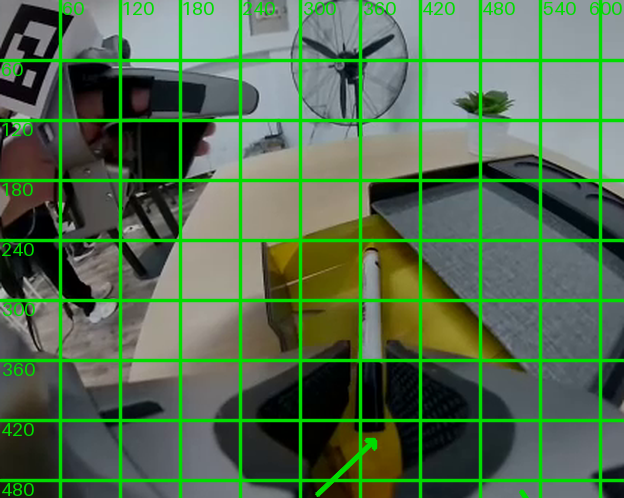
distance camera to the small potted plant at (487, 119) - 31 cm
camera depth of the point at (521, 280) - 9 cm
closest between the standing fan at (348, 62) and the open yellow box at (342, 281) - The open yellow box
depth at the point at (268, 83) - 226 cm
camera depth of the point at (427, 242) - 13 cm
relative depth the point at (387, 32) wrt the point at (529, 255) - 67 cm
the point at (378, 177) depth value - 35 cm
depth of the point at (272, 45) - 198 cm
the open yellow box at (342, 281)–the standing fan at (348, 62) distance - 131 cm
